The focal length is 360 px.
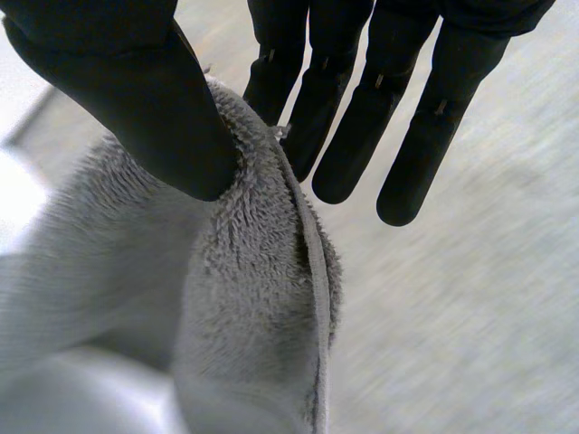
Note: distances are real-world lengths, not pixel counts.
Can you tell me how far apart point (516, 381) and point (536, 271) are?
0.15 m

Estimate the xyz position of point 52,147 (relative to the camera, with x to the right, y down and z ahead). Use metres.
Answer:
(-0.525, -0.149, 0.792)

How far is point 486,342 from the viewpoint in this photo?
0.48 meters

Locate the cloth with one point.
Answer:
[243,297]

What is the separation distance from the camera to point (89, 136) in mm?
765

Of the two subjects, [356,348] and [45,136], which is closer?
[356,348]

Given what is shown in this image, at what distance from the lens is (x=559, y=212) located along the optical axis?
0.48 meters

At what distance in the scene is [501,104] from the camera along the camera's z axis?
1.737 feet

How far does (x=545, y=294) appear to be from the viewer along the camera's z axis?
47.0 centimetres

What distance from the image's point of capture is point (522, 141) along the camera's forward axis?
51.1 centimetres

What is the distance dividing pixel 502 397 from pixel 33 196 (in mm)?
886

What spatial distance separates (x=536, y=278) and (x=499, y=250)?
57mm

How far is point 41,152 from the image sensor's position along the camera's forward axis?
799 millimetres

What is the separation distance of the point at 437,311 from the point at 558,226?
199mm

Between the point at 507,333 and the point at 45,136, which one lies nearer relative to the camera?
the point at 507,333

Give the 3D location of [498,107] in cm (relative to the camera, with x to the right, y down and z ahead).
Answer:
(31.8, -16.1, 53.0)

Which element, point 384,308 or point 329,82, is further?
point 384,308

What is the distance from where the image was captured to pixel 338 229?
56.7 cm
